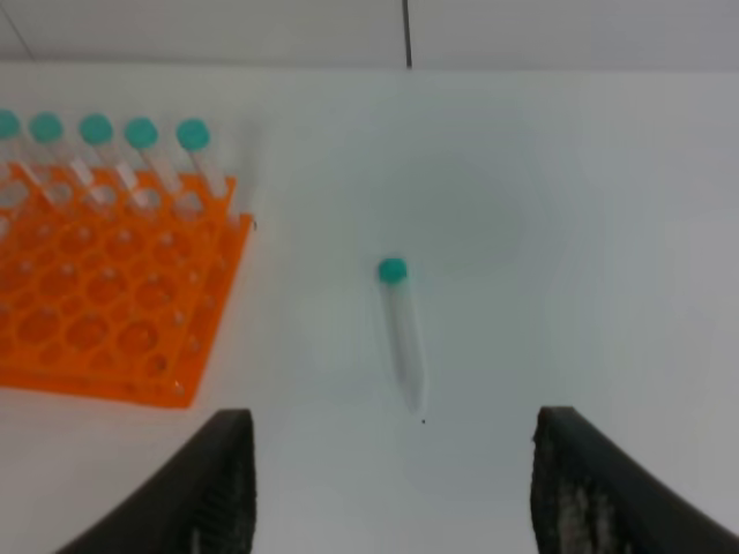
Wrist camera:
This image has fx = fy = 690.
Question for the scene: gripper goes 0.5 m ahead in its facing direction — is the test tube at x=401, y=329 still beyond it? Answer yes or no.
no
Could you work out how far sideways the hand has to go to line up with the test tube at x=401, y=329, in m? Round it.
0.02 m to the right
